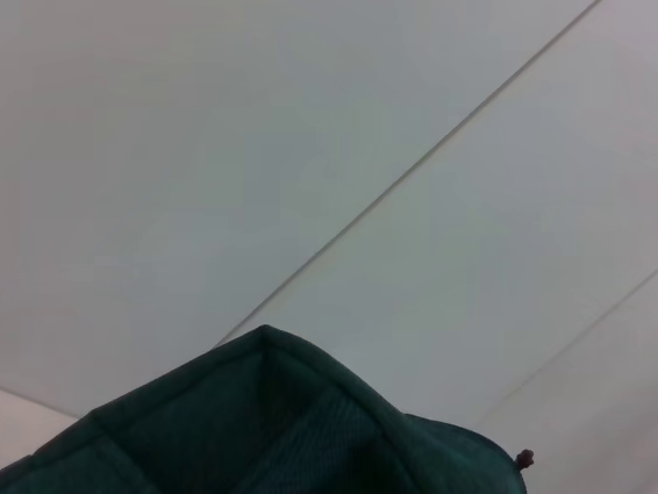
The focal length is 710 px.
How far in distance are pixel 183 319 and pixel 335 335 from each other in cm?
13.0

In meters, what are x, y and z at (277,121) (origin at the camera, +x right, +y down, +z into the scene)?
(-0.029, -0.071, 0.401)

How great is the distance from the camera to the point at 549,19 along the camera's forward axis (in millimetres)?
449

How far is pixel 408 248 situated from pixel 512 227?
96 mm

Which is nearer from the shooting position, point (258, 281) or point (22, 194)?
point (22, 194)

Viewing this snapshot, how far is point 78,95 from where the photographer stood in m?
0.341

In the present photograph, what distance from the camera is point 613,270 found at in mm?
672

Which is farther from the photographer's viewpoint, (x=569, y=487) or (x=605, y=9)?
(x=569, y=487)

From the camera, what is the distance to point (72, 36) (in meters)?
0.324

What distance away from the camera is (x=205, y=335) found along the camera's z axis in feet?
1.566

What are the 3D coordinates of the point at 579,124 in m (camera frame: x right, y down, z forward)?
(0.182, -0.089, 0.523)

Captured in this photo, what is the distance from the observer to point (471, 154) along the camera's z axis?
48.8cm

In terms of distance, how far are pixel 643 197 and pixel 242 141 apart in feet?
1.271

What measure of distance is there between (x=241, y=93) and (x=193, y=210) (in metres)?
0.076

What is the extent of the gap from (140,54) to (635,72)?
0.357m

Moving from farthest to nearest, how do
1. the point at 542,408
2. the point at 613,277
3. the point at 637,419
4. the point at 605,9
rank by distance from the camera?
the point at 637,419 > the point at 542,408 > the point at 613,277 > the point at 605,9

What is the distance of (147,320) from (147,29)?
0.617 ft

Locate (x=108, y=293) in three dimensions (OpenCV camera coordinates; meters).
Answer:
(-0.131, 0.028, 0.421)

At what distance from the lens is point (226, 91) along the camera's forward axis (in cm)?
37.5

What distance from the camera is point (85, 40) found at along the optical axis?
1.074 ft

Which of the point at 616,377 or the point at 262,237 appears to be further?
the point at 616,377

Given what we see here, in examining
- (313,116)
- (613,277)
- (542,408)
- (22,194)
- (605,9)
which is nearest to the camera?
(22,194)

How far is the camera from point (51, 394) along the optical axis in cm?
45.1
